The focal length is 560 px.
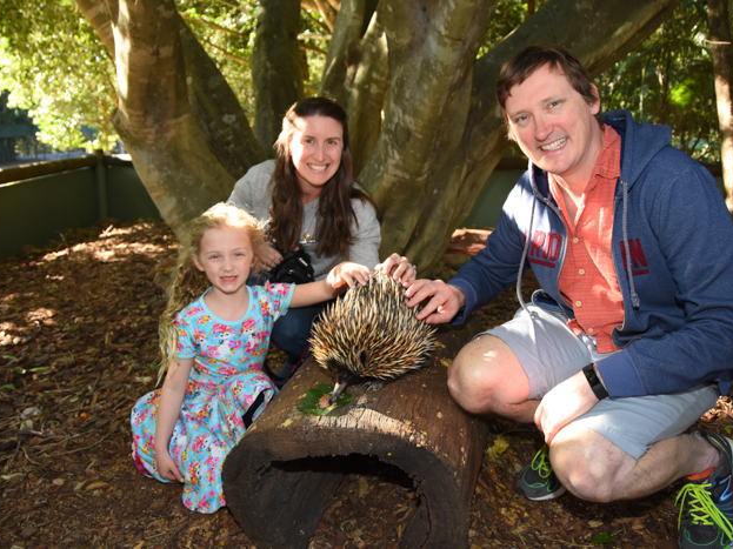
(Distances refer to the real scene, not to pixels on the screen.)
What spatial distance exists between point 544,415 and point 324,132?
1.88 metres

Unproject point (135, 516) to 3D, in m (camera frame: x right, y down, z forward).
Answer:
(-1.10, 1.15, 2.70)

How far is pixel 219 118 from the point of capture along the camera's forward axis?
494 cm

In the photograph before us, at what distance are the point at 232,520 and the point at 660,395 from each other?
6.50 ft

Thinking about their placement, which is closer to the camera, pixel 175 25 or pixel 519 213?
pixel 519 213

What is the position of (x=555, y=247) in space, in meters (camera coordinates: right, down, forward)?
(0.88, -0.13, 2.59)

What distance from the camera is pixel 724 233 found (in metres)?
2.03

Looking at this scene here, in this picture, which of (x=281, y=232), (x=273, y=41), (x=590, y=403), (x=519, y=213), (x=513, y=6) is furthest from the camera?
(x=513, y=6)

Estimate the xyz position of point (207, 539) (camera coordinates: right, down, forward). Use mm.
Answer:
(-719, 1199, 2564)

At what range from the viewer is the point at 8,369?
12.9ft

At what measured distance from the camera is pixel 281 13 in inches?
228

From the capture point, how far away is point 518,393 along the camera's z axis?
97.1 inches

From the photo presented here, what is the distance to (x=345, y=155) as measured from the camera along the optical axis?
3.32m

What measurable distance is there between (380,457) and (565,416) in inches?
29.0

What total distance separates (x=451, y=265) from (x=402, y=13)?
3109 millimetres

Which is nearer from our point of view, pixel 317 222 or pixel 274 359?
pixel 317 222

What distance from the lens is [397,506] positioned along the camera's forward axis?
2.77 metres

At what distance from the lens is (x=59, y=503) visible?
2794mm

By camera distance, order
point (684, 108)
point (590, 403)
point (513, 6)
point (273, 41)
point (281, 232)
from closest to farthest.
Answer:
point (590, 403)
point (281, 232)
point (273, 41)
point (513, 6)
point (684, 108)

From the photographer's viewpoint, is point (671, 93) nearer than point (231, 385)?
No

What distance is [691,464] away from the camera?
2299mm

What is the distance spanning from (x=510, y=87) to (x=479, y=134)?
1834 mm

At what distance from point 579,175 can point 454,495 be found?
1.43 meters
